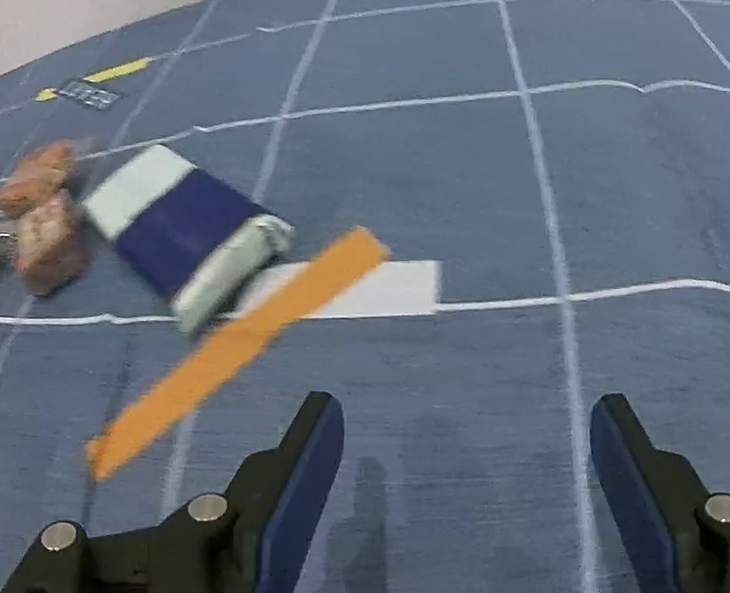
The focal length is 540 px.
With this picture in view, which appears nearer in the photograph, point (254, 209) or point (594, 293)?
point (594, 293)

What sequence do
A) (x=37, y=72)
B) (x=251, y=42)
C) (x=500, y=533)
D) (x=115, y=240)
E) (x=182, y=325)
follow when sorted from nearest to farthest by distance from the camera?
1. (x=500, y=533)
2. (x=182, y=325)
3. (x=115, y=240)
4. (x=251, y=42)
5. (x=37, y=72)

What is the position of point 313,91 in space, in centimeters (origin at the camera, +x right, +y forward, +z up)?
(-3.1, 28.5, 11.3)

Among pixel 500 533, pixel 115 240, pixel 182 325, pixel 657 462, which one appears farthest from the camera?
pixel 115 240

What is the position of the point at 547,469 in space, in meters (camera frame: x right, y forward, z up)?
(0.049, 0.136, -0.049)

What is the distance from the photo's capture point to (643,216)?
0.179m

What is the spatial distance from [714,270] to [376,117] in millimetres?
171

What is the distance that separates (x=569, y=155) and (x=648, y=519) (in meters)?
0.172

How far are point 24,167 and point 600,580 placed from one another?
1.189ft

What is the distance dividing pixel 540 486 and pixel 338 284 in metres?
0.100

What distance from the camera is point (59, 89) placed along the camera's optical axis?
0.414m

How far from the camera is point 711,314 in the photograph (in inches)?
5.81

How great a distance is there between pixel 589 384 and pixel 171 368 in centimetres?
14.4

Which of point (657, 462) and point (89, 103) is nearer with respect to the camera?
point (657, 462)

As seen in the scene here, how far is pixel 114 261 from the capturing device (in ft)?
0.774

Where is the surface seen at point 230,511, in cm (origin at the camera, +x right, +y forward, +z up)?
(-2.3, 8.0, -3.4)

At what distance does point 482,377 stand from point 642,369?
49 millimetres

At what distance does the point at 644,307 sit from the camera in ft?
0.514

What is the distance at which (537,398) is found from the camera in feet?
0.492

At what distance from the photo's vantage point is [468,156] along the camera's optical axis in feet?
0.725

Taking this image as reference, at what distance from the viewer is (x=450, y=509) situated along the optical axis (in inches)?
5.42

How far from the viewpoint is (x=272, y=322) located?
19.1cm

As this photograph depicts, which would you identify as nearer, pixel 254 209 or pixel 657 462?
pixel 657 462
